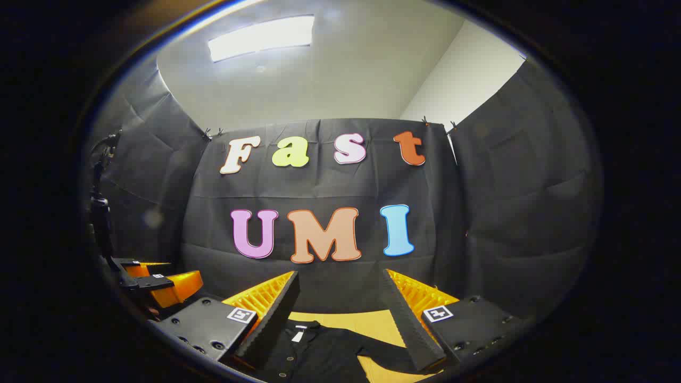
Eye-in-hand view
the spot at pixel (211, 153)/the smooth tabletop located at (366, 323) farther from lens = the spot at pixel (211, 153)
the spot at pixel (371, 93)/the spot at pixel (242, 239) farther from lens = the spot at pixel (371, 93)
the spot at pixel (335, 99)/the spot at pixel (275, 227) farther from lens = the spot at pixel (335, 99)
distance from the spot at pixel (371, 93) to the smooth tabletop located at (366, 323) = 2712 mm
